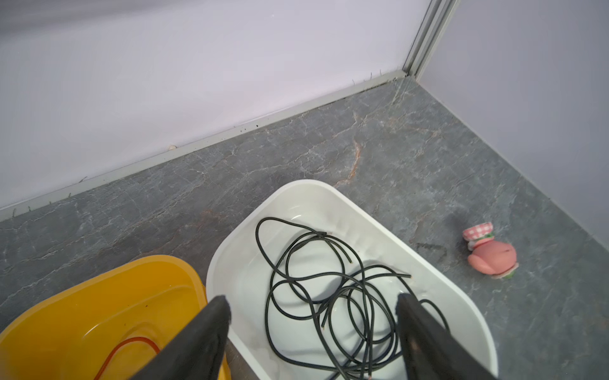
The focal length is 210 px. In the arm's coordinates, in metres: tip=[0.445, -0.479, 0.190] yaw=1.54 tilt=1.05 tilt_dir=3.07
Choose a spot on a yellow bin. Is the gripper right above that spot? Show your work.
Yellow bin: at (144, 298)
Spot straight below the gripper: (297, 328)
Gap right in the picture ≈ -0.167 m
Gap up in the picture ≈ 0.027 m
Picture right, in the arm's axes = (cos(yaw), sin(yaw)) = (cos(1.54), sin(1.54)) = (0.031, 1.000)
Picture up, in the arm's axes = (-sin(yaw), cos(yaw)) = (-1.000, 0.031)
Move = gap right × picture right + gap up × picture up = -0.167 × (0.031, 1.000) + 0.027 × (-1.000, 0.031) = (-0.032, -0.166) m
Goal = tip + move = (0.445, -0.479) + (-0.032, -0.166) = (0.413, -0.645) m
Length of the move = √((-0.032)² + (-0.166)²) = 0.169 m
Lined up (within 0.02 m)? 0.169 ≥ 0.02, so no
